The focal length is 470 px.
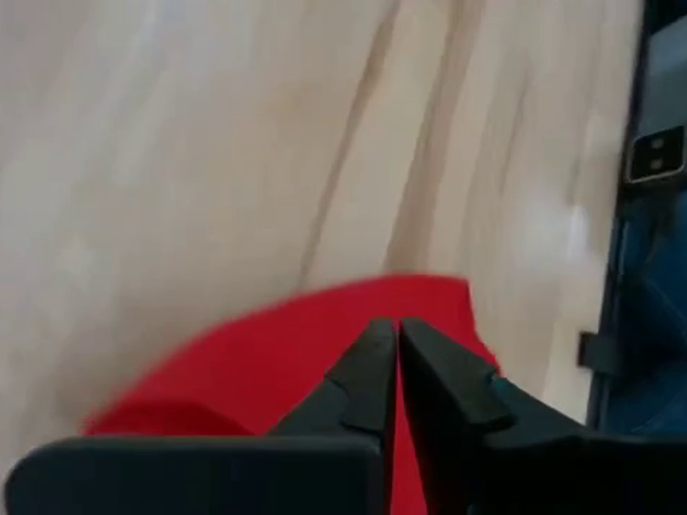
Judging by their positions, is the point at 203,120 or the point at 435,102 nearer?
the point at 203,120

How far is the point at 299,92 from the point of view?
263 millimetres

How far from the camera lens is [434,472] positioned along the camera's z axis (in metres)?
0.073

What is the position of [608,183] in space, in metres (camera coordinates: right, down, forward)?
(0.215, -0.060, 0.370)

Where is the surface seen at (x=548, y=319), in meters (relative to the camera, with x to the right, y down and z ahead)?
(0.145, 0.044, 0.324)

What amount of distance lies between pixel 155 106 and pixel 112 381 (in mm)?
132

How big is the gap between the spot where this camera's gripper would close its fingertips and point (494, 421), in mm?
50

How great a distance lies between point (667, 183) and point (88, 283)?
15.03 inches

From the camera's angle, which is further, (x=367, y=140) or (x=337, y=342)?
(x=367, y=140)

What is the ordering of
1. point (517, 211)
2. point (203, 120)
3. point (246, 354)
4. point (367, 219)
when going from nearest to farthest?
point (246, 354), point (203, 120), point (367, 219), point (517, 211)

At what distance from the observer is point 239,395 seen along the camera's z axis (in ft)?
0.657

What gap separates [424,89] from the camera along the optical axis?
0.989 ft

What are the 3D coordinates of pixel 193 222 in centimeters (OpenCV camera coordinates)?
(-7.4, -1.7, 23.0)

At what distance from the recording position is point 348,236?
26.5cm

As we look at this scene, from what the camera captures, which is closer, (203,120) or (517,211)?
(203,120)

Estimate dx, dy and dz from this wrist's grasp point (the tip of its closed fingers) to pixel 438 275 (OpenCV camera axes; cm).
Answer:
(4.7, -0.9, 17.8)

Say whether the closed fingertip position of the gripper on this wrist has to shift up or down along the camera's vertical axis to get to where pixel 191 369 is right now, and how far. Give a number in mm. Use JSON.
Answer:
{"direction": "down", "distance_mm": 28}

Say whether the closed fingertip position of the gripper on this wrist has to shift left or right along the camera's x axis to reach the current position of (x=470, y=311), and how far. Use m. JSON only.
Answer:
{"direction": "right", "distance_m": 0.068}

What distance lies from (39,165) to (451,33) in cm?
26.3

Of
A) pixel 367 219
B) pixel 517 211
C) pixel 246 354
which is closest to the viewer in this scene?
pixel 246 354

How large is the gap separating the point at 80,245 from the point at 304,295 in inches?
4.25

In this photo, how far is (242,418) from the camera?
197mm

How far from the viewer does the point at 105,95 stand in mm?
219

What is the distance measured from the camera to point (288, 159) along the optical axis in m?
0.255

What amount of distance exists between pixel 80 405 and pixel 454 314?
0.199 metres

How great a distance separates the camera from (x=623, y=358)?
13.58 inches

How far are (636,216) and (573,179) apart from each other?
0.192 ft
